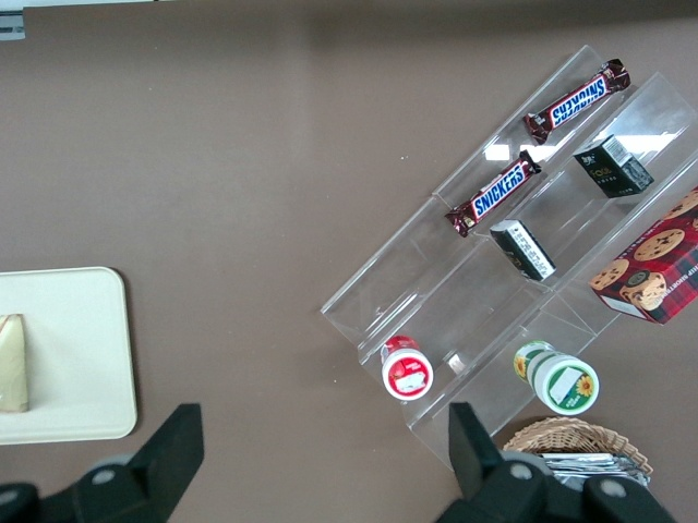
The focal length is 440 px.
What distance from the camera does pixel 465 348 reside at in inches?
24.36

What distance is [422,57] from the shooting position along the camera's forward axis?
23.81 inches

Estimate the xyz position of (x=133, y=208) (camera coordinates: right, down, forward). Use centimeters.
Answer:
(-31.4, -7.0, 61.4)

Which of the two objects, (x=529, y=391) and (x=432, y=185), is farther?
(x=432, y=185)

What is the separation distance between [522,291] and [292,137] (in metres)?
0.392

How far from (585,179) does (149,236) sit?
0.613 meters

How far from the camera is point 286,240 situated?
61.9cm

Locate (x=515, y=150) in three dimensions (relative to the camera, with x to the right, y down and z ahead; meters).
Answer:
(0.223, -0.151, 0.607)

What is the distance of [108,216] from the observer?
61.4 cm

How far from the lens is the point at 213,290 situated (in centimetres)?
62.3

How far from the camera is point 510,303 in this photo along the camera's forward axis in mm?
619

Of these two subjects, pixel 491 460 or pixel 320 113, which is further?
pixel 320 113

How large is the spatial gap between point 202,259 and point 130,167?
0.162m

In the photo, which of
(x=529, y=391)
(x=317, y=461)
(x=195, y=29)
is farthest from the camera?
(x=317, y=461)

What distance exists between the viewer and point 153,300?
0.624 m

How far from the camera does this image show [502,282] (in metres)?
0.620

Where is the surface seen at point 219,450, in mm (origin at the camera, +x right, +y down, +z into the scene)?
(-200, 284, 641)

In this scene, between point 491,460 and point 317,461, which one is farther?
point 317,461

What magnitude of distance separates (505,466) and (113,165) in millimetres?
655

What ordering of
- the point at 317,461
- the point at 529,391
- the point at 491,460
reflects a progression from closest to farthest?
the point at 491,460
the point at 529,391
the point at 317,461

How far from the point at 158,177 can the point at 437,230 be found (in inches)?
15.80

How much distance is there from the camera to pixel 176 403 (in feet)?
2.079

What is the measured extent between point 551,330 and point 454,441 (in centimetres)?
44.3
